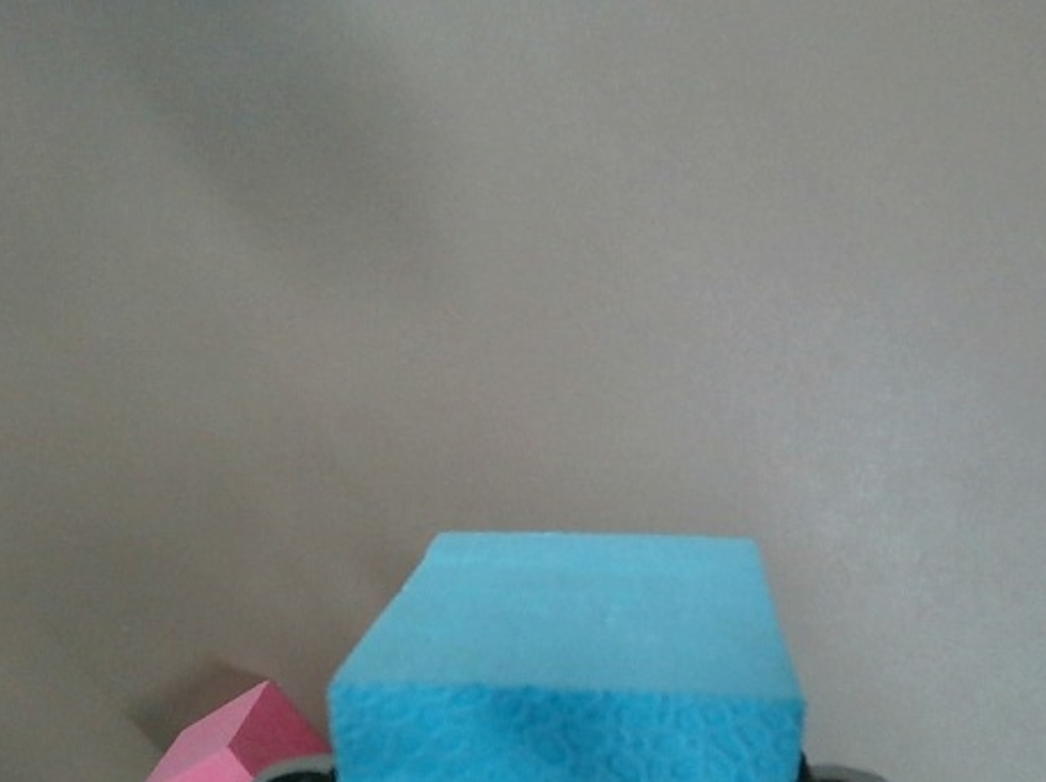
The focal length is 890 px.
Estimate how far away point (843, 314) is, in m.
0.44
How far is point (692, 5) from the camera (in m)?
0.40
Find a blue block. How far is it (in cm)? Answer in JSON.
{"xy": [568, 719], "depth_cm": 10.5}
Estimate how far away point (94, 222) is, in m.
0.40
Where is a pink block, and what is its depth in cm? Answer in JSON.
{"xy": [252, 732], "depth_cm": 44.0}
